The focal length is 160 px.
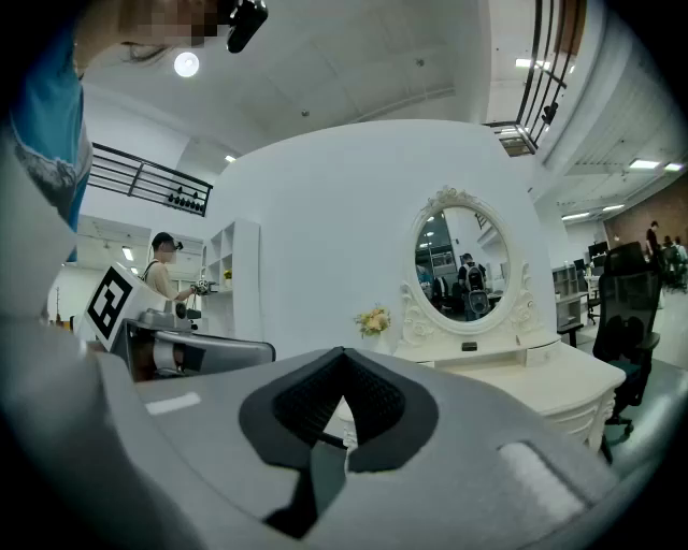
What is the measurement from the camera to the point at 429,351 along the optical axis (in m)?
0.634

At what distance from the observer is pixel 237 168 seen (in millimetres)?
2099

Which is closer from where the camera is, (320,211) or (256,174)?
(320,211)

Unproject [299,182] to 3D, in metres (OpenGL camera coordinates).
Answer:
(-0.374, 0.762, -1.263)

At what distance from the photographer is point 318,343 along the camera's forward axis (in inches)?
39.73

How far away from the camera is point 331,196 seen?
3.508ft

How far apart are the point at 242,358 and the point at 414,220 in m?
0.848

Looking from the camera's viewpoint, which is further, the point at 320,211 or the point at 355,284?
the point at 320,211

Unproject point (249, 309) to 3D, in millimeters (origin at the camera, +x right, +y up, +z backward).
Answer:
(-797, -333, -1260)

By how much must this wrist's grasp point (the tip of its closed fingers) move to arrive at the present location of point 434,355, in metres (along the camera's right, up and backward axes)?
(0.396, -0.304, -0.484)

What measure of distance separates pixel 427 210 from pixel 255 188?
183.0 cm

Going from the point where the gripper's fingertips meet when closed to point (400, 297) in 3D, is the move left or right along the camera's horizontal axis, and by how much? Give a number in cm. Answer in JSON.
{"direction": "right", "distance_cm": 29.9}

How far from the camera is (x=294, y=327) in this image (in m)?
1.127

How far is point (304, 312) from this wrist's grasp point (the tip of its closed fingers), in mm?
1039

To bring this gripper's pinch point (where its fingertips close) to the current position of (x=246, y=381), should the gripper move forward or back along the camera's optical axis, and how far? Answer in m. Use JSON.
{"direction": "back", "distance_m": 0.053}

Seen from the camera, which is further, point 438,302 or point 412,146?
point 412,146

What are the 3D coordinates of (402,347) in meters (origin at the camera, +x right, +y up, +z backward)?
(0.295, -0.381, -0.737)

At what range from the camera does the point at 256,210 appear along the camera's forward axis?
155.2cm

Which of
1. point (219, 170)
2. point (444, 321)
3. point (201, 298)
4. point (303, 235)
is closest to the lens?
point (444, 321)

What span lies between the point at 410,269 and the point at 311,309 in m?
0.677

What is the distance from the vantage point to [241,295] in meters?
1.215

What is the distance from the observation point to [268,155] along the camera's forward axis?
5.361 feet

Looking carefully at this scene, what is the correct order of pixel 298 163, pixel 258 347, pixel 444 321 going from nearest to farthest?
pixel 258 347 → pixel 444 321 → pixel 298 163

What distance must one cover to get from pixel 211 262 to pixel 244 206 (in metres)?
0.763

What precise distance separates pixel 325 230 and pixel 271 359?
3.294 feet

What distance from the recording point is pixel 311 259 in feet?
3.612

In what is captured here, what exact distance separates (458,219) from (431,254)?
0.225 metres
